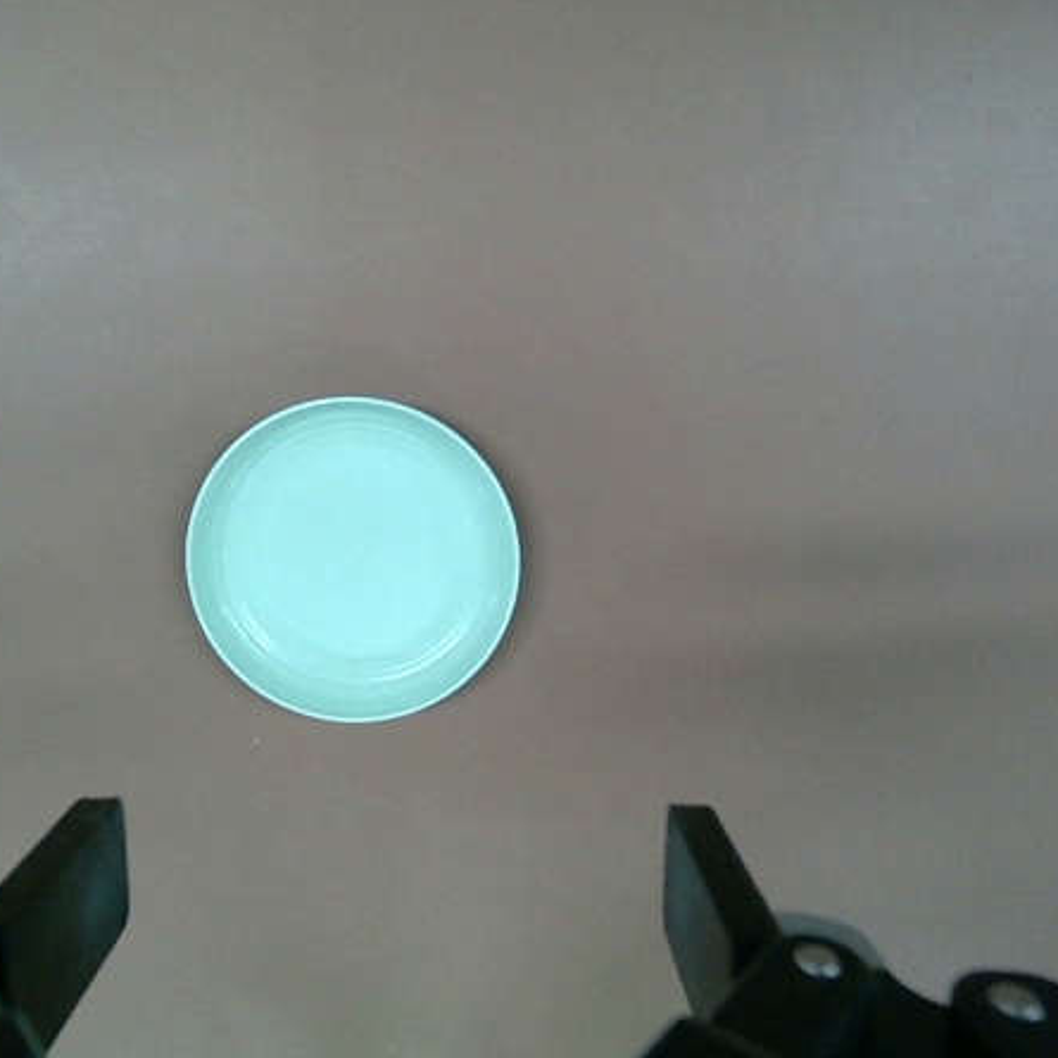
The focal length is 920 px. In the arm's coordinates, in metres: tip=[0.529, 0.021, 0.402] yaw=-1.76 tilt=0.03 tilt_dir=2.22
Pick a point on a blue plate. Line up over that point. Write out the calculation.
Blue plate: pixel (350, 545)
Spot straight below the gripper: (452, 500)
Gap right in the image ≈ -0.063 m
Gap up in the image ≈ -0.027 m
Image right, in the arm's axes = (cos(yaw), sin(yaw)) = (cos(-1.76), sin(-1.76)) = (-0.188, -0.982)
Image up, in the arm's axes = (-sin(yaw), cos(yaw)) = (0.982, -0.188)
Move = gap right * image right + gap up * image up = -0.063 * (-0.188, -0.982) + (-0.027) * (0.982, -0.188) = (-0.015, 0.067) m
Target = tip + move = (0.529, 0.021) + (-0.015, 0.067) = (0.514, 0.088) m
Length of the move = sqrt((-0.015)^2 + 0.067^2) = 0.069 m
Lined up before the move (within 0.02 m)? 0.069 >= 0.02, so no
